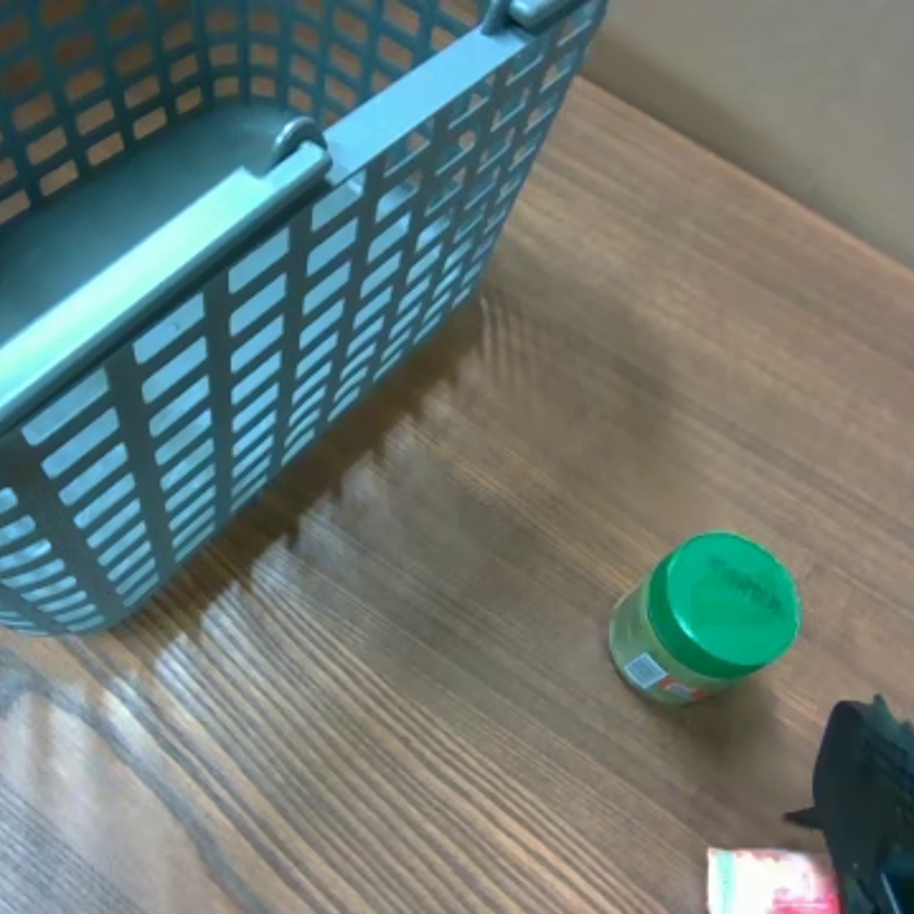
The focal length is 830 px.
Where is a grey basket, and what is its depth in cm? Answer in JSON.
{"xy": [31, 245], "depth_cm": 51.0}
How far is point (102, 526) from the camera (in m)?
0.29
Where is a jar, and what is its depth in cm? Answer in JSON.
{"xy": [707, 620], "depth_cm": 37.5}
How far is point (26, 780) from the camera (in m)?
0.38
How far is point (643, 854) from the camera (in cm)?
40.1
